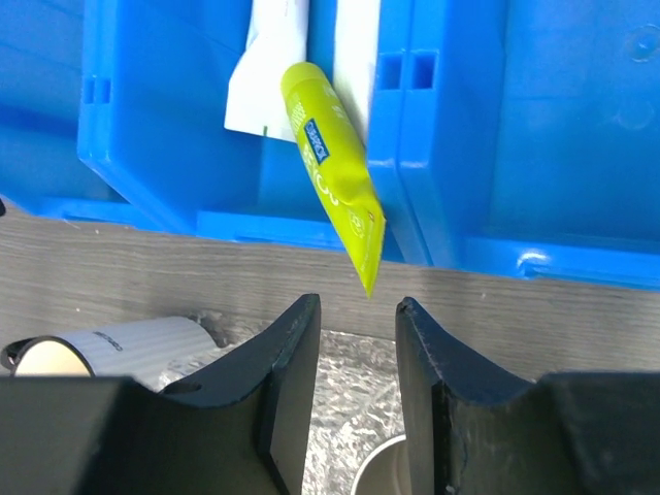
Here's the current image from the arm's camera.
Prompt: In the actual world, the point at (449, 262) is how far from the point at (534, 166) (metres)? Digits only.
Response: 0.081

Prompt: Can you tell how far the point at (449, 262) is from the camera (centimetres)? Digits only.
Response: 18.6

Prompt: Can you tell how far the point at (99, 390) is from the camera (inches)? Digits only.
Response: 1.4

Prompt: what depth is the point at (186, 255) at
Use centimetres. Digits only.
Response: 34.3

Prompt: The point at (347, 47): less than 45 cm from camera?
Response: Yep.

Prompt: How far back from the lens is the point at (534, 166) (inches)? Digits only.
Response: 8.7

